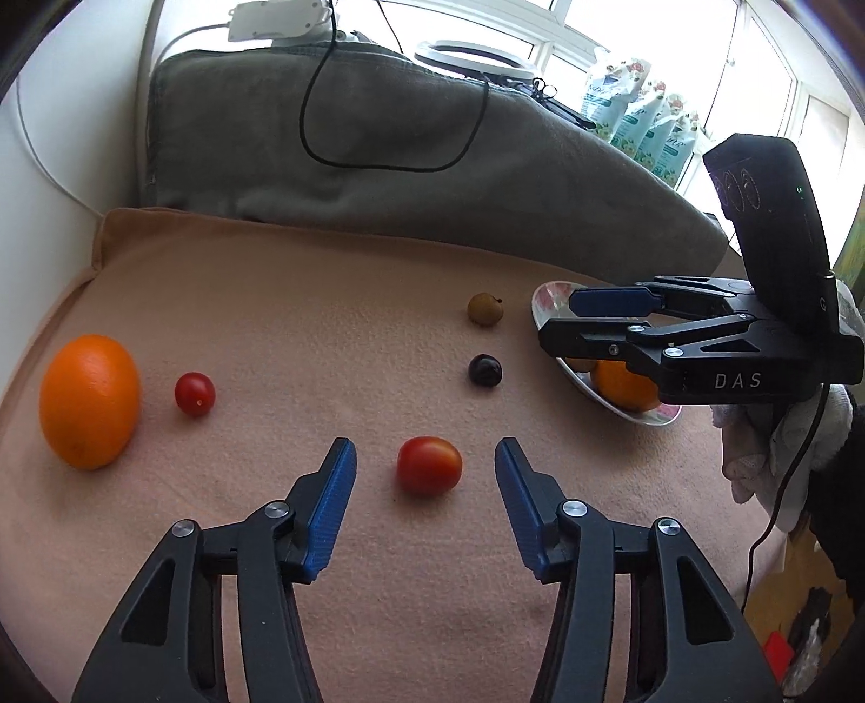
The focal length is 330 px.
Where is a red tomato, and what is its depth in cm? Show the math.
Location: (429, 465)
Endpoints: (396, 467), (463, 467)
Size in pixels = 463 - 396 = 67 px
Actual size ≈ 3.2 cm
Distance = focal length * actual size / size in pixels = 330 * 3.2 / 67 = 15.8 cm
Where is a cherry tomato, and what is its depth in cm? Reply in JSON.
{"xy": [194, 393], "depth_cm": 14.4}
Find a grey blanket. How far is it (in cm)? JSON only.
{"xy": [411, 178], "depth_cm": 27.6}
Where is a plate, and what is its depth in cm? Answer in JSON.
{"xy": [621, 411], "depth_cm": 21.9}
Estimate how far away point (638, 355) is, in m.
0.11
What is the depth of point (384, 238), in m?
0.33
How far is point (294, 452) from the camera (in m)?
0.16
